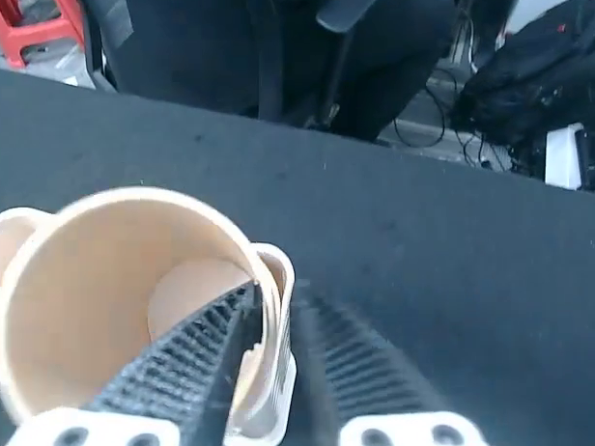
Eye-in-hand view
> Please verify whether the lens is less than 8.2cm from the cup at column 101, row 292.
no
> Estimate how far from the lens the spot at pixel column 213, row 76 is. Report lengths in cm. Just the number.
61.8
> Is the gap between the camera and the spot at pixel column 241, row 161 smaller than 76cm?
yes
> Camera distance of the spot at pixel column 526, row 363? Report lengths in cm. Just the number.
31.6
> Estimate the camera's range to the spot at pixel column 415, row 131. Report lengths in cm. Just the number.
92.6
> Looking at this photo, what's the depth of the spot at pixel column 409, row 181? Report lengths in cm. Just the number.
39.4
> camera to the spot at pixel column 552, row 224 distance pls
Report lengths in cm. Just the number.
37.0
